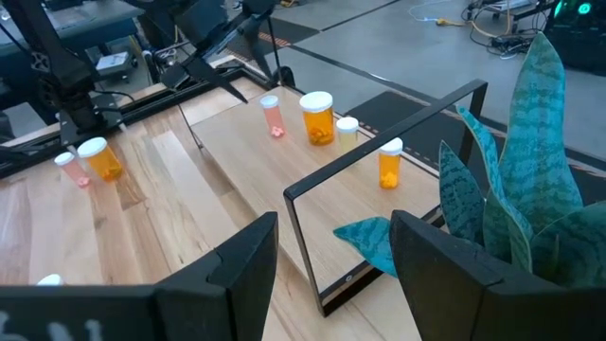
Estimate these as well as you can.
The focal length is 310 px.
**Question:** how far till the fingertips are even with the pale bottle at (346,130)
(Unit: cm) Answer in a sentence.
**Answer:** The remaining forward travel before the fingers are even with the pale bottle at (346,130) is 26.4 cm.

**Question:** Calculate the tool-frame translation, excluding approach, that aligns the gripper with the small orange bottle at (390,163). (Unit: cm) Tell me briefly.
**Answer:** You'd move 8.4 cm right and 5.6 cm down.

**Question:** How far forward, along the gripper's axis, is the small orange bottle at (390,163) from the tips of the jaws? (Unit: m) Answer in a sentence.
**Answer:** Ignoring sideways offset, the small orange bottle at (390,163) is ahead of the fingertips along the gripper's pointing direction by 0.229 m.

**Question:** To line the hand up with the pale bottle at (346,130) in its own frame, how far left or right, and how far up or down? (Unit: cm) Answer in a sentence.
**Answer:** It's 3.7 cm right and 2.6 cm down in the gripper's frame.

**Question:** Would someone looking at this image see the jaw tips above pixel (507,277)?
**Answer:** Yes.

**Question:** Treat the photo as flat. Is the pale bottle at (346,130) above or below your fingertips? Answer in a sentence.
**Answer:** The pale bottle at (346,130) appears above the fingertips in the photo.

